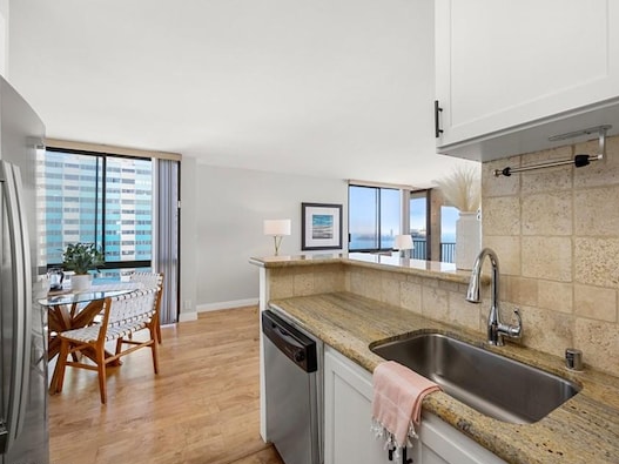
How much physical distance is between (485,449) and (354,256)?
4.76 feet

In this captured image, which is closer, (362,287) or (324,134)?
(362,287)

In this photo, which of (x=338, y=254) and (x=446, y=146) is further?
(x=338, y=254)

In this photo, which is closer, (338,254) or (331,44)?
(331,44)

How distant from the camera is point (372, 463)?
1.04 m

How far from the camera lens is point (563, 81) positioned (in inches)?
29.5

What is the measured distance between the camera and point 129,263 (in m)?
4.33

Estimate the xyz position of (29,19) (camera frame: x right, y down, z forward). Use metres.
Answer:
(-1.40, -1.07, 1.62)

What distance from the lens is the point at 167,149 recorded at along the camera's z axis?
4135mm

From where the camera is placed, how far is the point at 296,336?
1.47 m

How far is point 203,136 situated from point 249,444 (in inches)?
118

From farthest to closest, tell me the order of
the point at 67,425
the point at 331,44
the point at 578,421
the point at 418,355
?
the point at 67,425 → the point at 331,44 → the point at 418,355 → the point at 578,421

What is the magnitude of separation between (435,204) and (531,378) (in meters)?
6.69

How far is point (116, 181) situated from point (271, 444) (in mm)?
3851

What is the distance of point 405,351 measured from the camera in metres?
1.31

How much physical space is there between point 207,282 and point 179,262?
2.26 feet

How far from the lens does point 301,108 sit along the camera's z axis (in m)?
2.68

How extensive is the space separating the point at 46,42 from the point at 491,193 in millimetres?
2481

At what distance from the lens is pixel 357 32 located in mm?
1645

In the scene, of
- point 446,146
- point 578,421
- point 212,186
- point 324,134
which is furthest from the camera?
point 212,186

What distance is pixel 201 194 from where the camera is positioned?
499 centimetres

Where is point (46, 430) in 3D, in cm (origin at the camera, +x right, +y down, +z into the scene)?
(-104, 79, 127)

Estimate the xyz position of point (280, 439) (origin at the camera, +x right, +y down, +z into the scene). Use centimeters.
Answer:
(-16, 116, 173)
